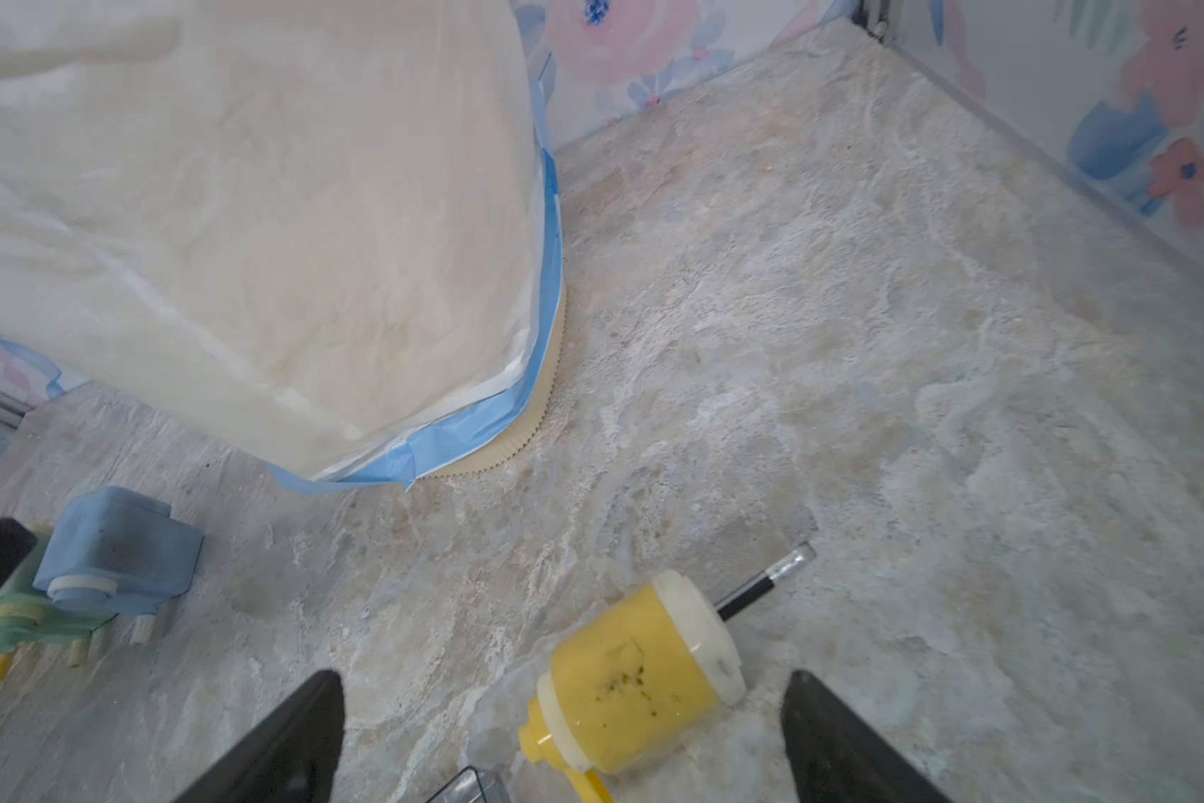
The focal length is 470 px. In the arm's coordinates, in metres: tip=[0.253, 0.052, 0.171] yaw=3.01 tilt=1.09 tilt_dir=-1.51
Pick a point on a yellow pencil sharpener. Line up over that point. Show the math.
Yellow pencil sharpener: at (633, 691)
Going straight down, the gripper lands at: (662, 729)
Gap right in the picture ≈ -0.007 m
Gap up in the picture ≈ 0.010 m
Picture right, in the arm's axes = (cos(yaw), sin(yaw)) = (cos(3.01), sin(3.01)) = (-0.991, 0.131)
Picture up, in the arm's axes = (-sin(yaw), cos(yaw)) = (-0.131, -0.991)
Move = gap right × picture right + gap up × picture up = -0.007 × (-0.991, 0.131) + 0.010 × (-0.131, -0.991) = (0.006, -0.011) m
Goal = tip + move = (0.253, 0.052) + (0.006, -0.011) = (0.259, 0.041) m
Length of the move = √(0.006² + (-0.011)²) = 0.013 m
Lined up already (within 0.02 m)? 0.013 < 0.02, so yes
